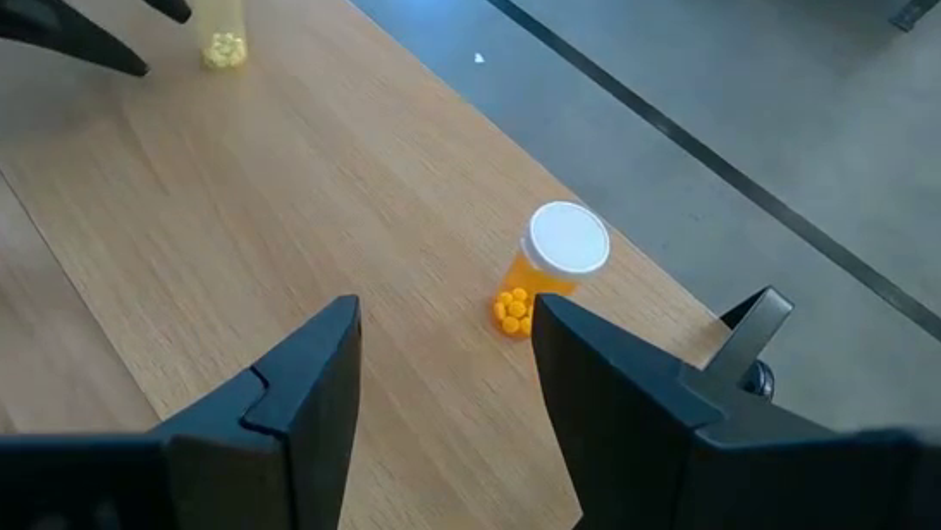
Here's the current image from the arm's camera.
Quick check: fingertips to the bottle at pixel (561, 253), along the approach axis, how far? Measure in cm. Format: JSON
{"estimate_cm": 6}
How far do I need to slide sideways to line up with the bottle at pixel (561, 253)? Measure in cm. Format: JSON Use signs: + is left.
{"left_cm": -4}
